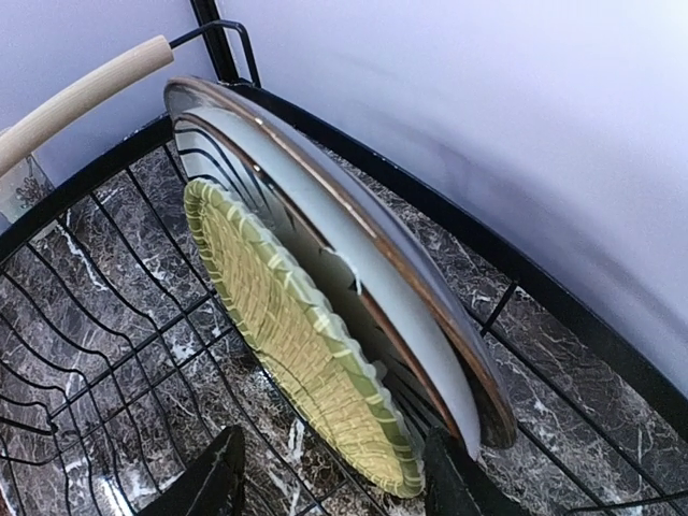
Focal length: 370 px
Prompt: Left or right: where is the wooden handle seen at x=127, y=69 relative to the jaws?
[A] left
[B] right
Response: [A]

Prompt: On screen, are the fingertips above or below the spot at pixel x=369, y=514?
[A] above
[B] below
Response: [A]

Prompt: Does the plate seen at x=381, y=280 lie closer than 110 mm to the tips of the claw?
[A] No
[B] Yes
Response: [B]

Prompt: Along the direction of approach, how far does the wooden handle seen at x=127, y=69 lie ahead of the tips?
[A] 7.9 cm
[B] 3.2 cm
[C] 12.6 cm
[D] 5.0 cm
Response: [C]

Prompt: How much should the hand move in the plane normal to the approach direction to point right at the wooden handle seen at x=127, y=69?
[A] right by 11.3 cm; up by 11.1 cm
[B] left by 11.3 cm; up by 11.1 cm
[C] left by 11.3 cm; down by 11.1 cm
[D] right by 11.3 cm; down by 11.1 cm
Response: [B]

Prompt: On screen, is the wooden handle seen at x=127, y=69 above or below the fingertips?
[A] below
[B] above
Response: [B]

